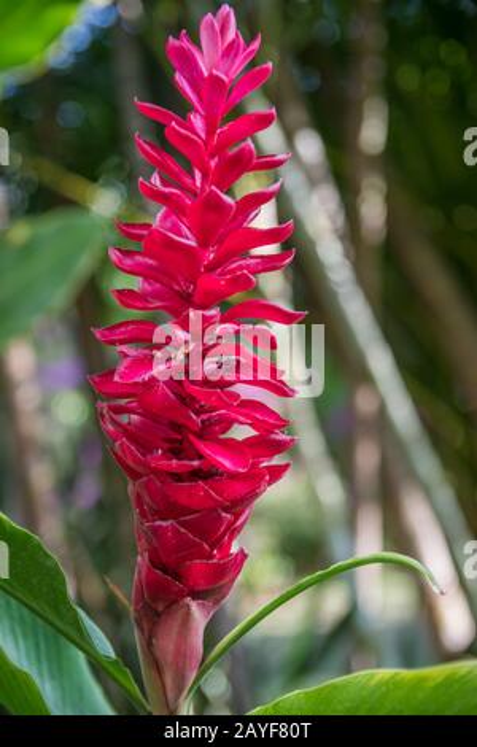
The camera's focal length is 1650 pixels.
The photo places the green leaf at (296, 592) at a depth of 57.7 cm.
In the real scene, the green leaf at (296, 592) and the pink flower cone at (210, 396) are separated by 7.5 cm, point to point.
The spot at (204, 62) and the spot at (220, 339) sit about 9.9 cm from each other.
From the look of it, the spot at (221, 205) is 57.1 cm from the camera.
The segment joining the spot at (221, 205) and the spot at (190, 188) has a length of 2.0 cm.
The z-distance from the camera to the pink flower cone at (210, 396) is 57.0 cm.
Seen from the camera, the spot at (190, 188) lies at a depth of 58.6 cm.
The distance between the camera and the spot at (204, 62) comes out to 59.0 cm.
